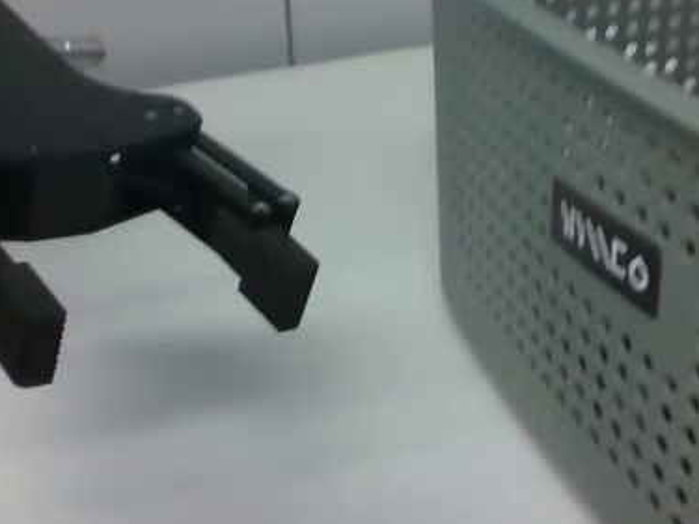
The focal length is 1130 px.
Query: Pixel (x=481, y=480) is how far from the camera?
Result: around 0.379 m
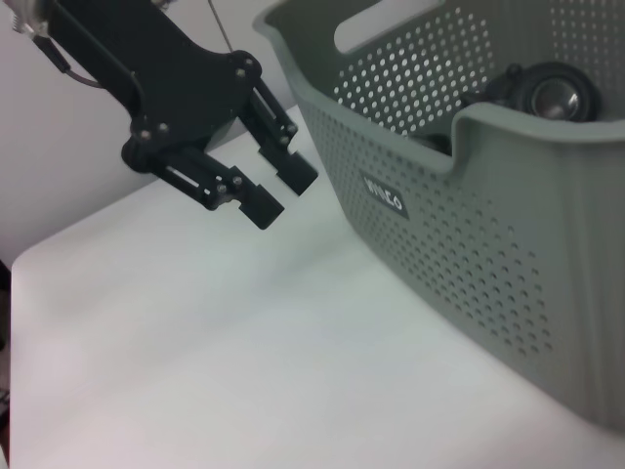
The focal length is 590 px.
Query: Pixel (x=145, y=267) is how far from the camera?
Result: around 0.598 m
